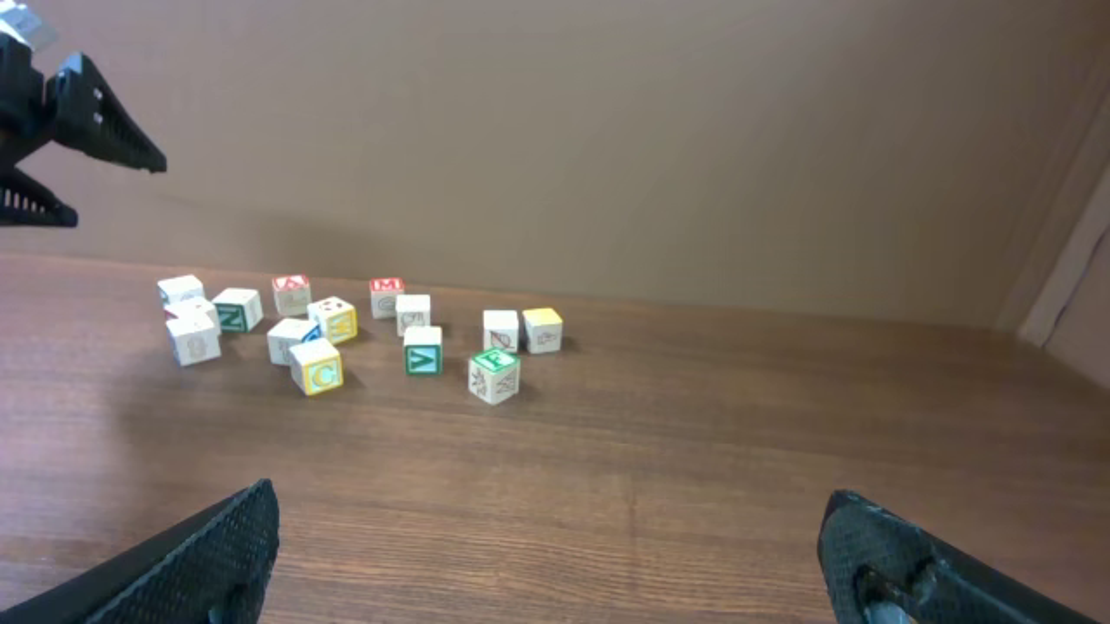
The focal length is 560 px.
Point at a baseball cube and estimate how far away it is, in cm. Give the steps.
Position in the image: (236, 302)
Opposite edges: (237, 288), (237, 331)
Span in the image = 331 - 288 = 43 px
Real span ≈ 3.9 cm
Depth = focal length · real span / span in the image = 560 · 3.9 / 43 = 50.8 cm
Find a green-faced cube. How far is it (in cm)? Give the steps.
Position in the image: (422, 337)
Opposite edges: (423, 326), (423, 373)
Span in the image = 373 - 326 = 47 px
Real span ≈ 3.9 cm
Depth = focal length · real span / span in the image = 560 · 3.9 / 47 = 46.5 cm
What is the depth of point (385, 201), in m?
0.60
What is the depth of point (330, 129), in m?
0.57
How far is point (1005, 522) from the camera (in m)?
0.36
